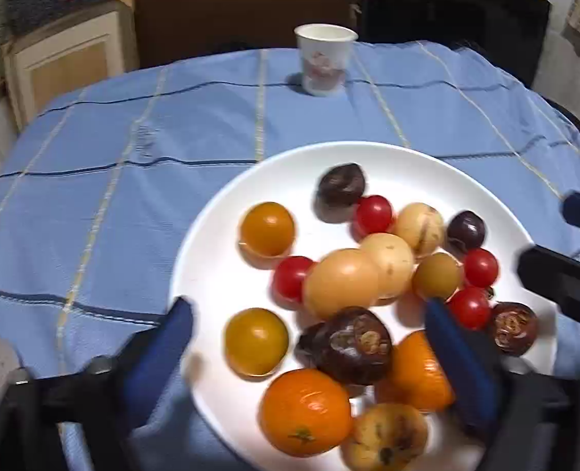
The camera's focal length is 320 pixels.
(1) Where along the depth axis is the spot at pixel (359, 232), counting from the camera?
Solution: 225 millimeters from the camera.
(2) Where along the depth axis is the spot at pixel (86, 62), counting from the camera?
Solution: 877 millimeters from the camera.
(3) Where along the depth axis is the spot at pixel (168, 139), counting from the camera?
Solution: 322 millimeters from the camera.
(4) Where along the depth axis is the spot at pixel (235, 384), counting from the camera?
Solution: 163 millimeters from the camera.
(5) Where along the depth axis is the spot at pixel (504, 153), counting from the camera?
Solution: 311 millimeters from the camera.
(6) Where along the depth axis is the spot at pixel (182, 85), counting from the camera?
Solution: 402 millimeters from the camera.
